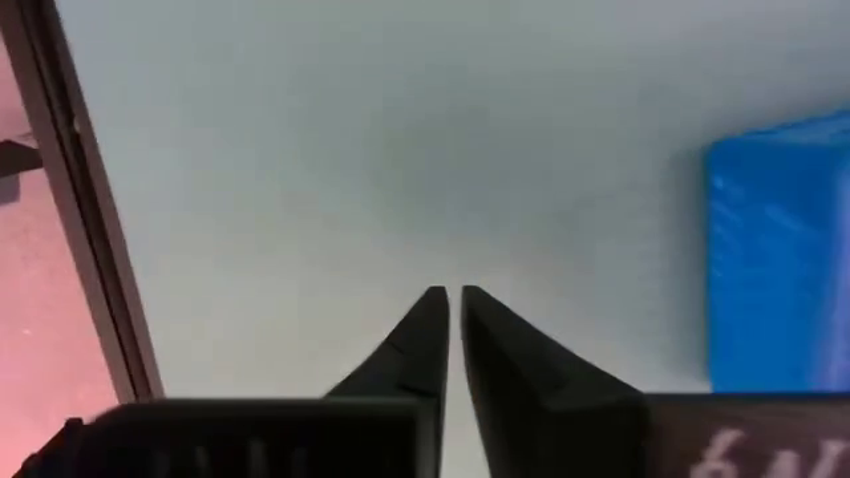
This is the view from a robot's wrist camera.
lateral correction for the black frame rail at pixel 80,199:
left
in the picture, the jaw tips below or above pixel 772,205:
below
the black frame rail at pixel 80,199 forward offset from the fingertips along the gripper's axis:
0.03 meters
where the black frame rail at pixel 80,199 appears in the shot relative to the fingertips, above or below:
above
